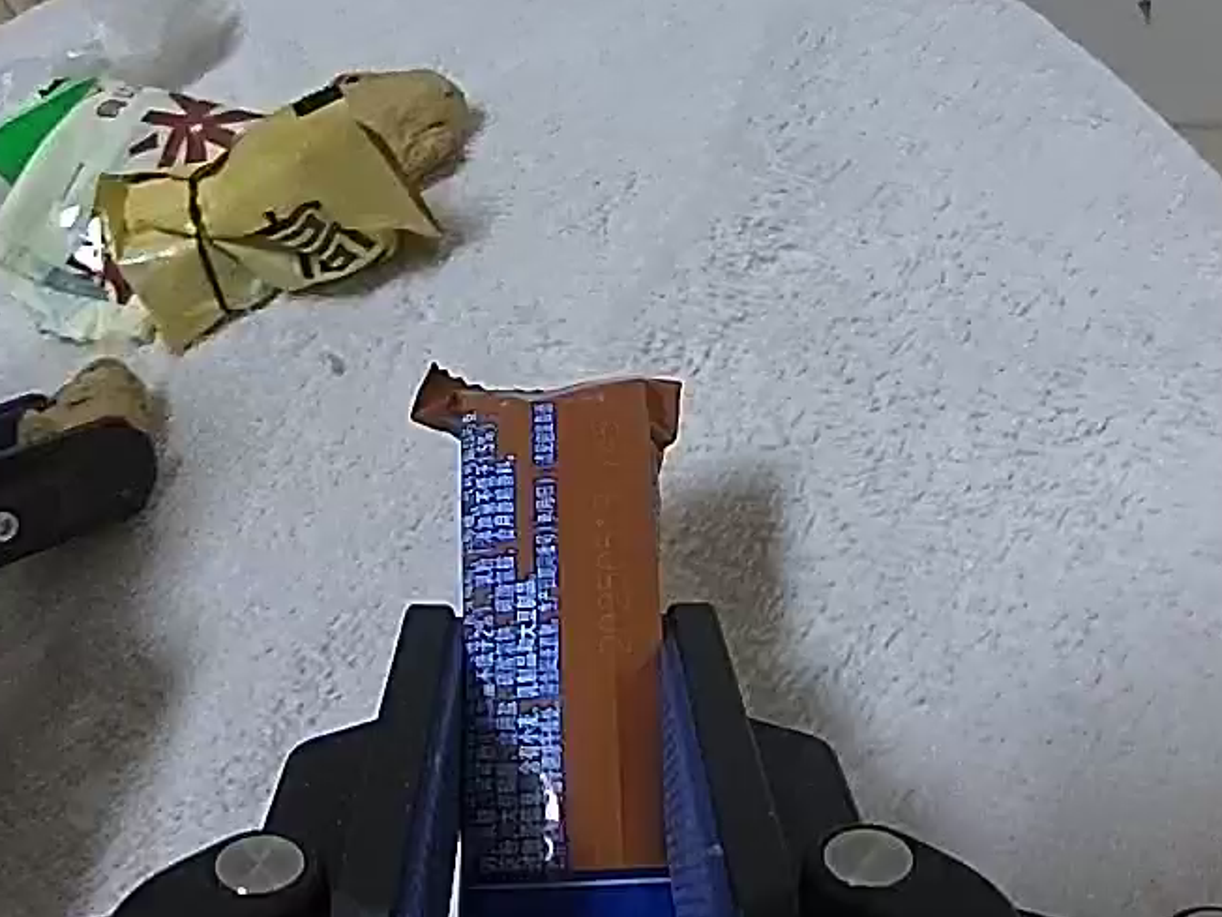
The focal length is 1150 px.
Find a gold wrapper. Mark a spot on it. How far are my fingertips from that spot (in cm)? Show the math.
Where the fingertips would meet: pixel (549, 657), depth ≈ 12.9 cm
Gold wrapper: pixel (308, 197), depth ≈ 21.3 cm
Ahead = object depth − fingertip depth = 21.3 − 12.9 = 8.4 cm
Right of the fingertips ≈ -4.5 cm
Down from the fingertips ≈ -6.3 cm
Total distance = √(ahead² + right² + down²) = √(8.4² + (-4.5)² + (-6.3)²) = 11.4 cm
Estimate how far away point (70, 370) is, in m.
0.243
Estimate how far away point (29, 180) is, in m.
0.255
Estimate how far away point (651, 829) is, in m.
0.102
